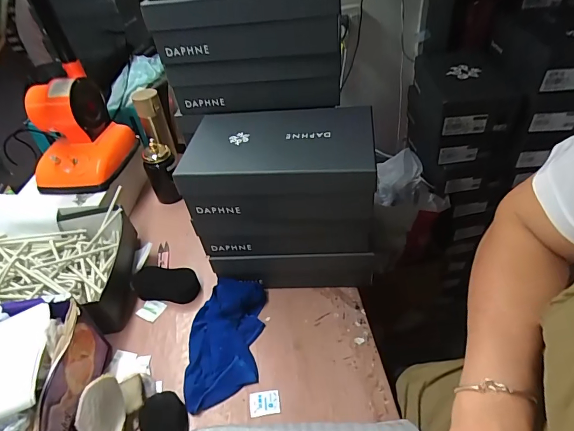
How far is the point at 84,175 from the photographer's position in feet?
2.781

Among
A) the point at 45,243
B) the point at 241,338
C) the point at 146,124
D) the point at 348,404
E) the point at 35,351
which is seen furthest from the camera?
the point at 146,124

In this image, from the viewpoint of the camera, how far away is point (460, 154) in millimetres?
1001

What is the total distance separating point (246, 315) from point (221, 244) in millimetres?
142

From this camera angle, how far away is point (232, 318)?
69.0cm

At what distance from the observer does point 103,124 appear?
2.954ft

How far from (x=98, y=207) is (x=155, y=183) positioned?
154mm

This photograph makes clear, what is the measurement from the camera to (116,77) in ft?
3.628

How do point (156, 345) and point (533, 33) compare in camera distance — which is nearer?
point (156, 345)

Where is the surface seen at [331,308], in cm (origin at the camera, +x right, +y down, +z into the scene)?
(8.3, 17.1, 70.1)

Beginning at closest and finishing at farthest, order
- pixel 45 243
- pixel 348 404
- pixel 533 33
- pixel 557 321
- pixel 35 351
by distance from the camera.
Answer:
pixel 557 321
pixel 35 351
pixel 348 404
pixel 45 243
pixel 533 33

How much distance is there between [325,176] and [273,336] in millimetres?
310

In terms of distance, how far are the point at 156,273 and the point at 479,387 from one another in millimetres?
620

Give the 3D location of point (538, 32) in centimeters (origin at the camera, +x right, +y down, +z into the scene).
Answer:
(68.3, -49.8, 103.7)

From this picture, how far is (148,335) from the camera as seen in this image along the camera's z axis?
696 millimetres

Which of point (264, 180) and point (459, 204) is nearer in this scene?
point (264, 180)

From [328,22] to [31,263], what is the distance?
0.700 metres

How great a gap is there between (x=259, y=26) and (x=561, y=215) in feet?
1.545

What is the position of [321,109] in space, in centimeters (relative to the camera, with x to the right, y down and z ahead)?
(5.8, -18.0, 65.1)

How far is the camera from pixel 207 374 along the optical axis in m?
0.624

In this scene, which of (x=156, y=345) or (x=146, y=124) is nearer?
(x=156, y=345)

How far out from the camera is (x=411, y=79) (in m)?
1.143

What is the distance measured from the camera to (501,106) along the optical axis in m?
0.922
